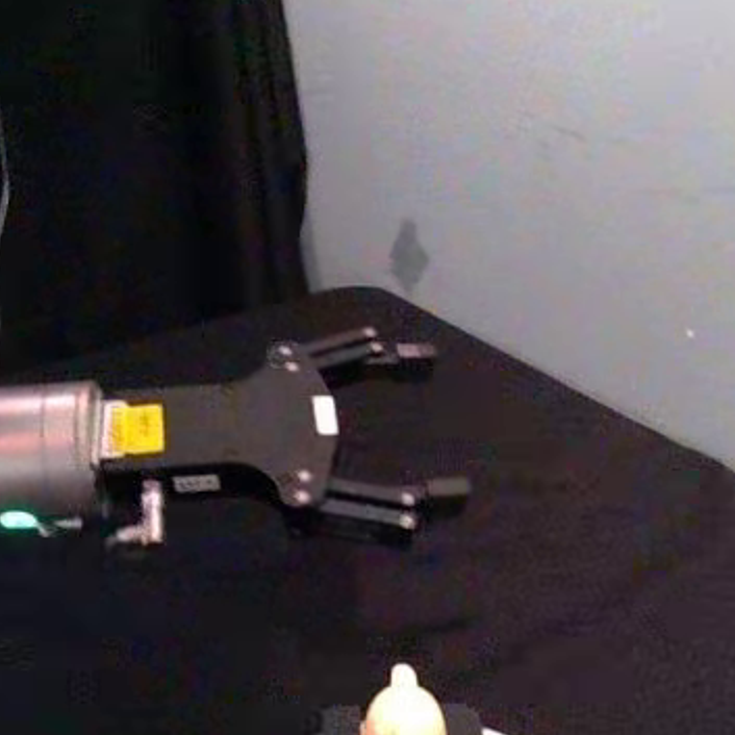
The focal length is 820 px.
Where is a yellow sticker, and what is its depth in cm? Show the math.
Location: (132, 427)
Opposite edges: (105, 429), (163, 429)
Apparent size = 163 - 105 = 58 px
True size ≈ 2.3 cm
Depth = focal length · true size / apparent size = 820 · 2.3 / 58 = 32.5 cm
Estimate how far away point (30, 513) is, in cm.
32.4
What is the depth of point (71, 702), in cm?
39.6
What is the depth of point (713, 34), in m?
0.44
